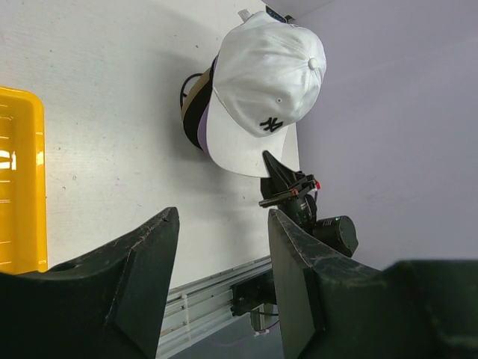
(1) How far apart sideways are the gripper tips and the white hat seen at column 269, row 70, and in what direction?
Solution: Right: 2.2 inches.
(2) Would moving the gripper 5 inches in its pointing direction leave it still before the white hat? Write 1 for yes and 0 for no.
Solution: 1
